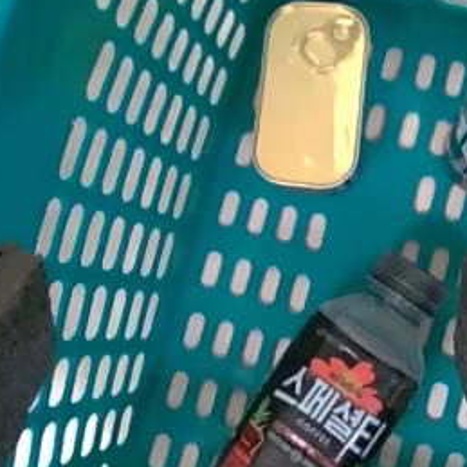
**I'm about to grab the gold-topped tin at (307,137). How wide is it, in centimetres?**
5.5 centimetres

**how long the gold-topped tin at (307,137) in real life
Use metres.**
0.100 metres

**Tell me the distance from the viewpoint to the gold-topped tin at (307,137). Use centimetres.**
37.0 centimetres

